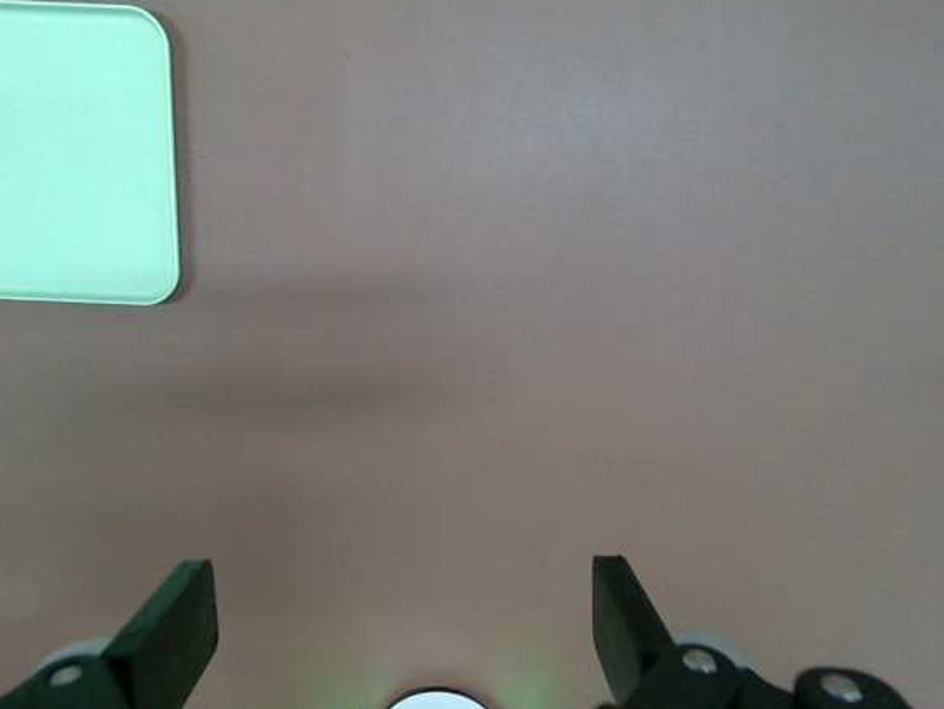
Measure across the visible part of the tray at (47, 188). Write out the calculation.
True size ≈ 26.7 cm
Edge pixels: (45, 4), (45, 299)
Size in the image = 299 - 4 = 295 px
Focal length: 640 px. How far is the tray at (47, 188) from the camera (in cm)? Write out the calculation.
Distance = focal length × true size / size in the image = 640 × 26.7 / 295 = 57.9 cm
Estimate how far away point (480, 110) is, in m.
0.575
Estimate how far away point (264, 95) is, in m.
0.577
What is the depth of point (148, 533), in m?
0.673
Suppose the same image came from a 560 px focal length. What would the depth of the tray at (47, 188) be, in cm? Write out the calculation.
Distance = focal length × true size / size in the image = 560 × 26.7 / 295 = 50.7 cm
